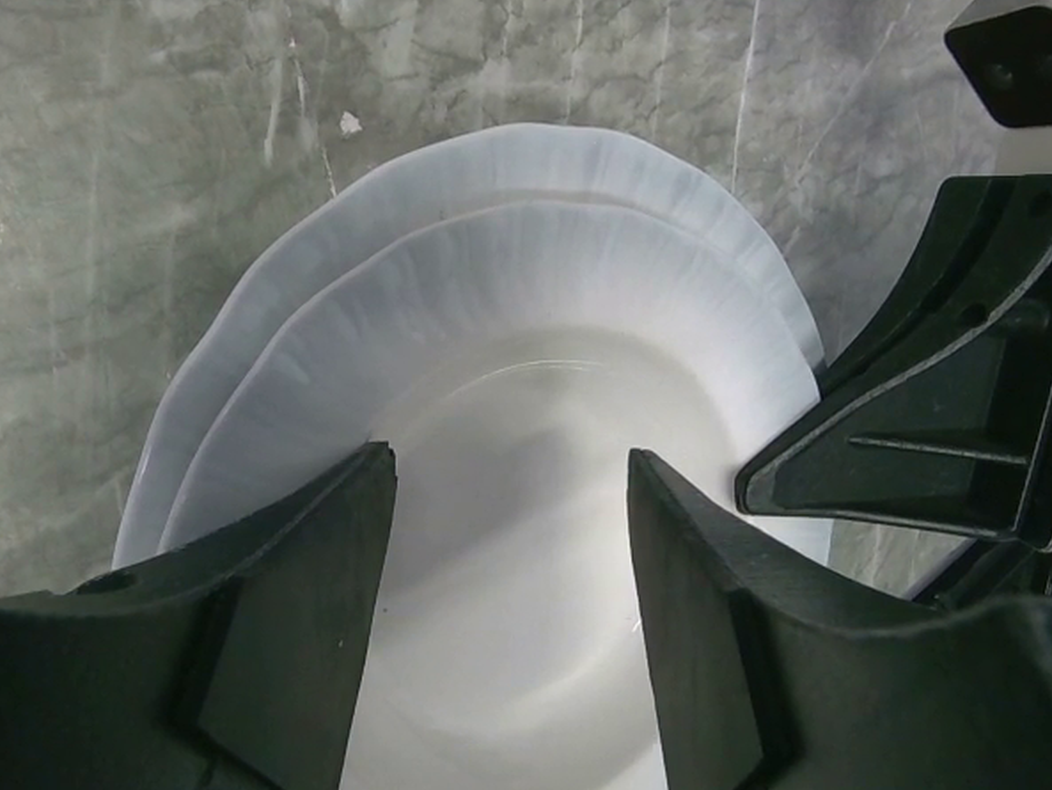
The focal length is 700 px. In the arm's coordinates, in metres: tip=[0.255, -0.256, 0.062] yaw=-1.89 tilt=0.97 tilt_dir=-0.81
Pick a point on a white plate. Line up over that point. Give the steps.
White plate: pixel (501, 165)
Going straight down, the gripper lands at: (450, 444)
Error right in the picture ≈ 0.000 m
Error up in the picture ≈ 0.063 m
Picture right, in the arm's axes = (cos(yaw), sin(yaw)) = (cos(-1.89), sin(-1.89)) = (-0.314, -0.949)
Picture up, in the arm's axes = (-sin(yaw), cos(yaw)) = (0.949, -0.314)
Move = error right · picture right + error up · picture up = 0.000 · (-0.314, -0.949) + 0.063 · (0.949, -0.314) = (0.060, -0.020) m
New position = tip + move = (0.255, -0.256) + (0.060, -0.020) = (0.315, -0.276) m
Length of the move = √(0.060² + (-0.020)²) = 0.063 m
Lined up before the move (within 0.02 m)? 0.063 ≥ 0.02, so no
